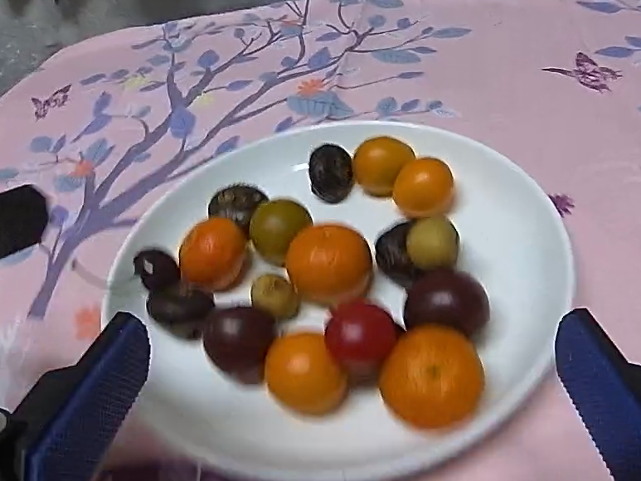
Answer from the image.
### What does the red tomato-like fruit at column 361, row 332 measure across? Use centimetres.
Looks like 2.9 cm.

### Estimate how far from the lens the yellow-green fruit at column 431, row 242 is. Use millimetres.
Close to 247 mm.

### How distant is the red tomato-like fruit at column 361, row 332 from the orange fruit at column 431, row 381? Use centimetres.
Just about 3.4 cm.

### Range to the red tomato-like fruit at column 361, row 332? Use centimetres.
Somewhere near 19.9 cm.

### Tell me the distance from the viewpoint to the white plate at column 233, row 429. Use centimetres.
Roughly 21.6 cm.

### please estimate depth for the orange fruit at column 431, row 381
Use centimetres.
The camera is 18.8 cm from the orange fruit at column 431, row 381.

